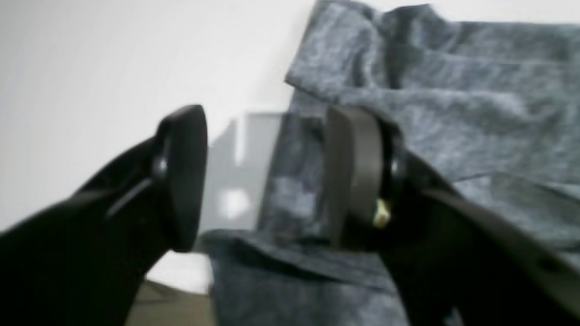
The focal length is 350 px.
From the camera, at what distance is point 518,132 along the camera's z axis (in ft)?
0.74

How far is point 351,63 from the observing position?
0.25 metres

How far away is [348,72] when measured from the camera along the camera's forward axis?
24.6 centimetres

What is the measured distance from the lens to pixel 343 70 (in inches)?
9.68

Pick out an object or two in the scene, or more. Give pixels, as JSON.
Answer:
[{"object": "T-shirt", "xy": [498, 107]}]

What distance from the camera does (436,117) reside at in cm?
23.0
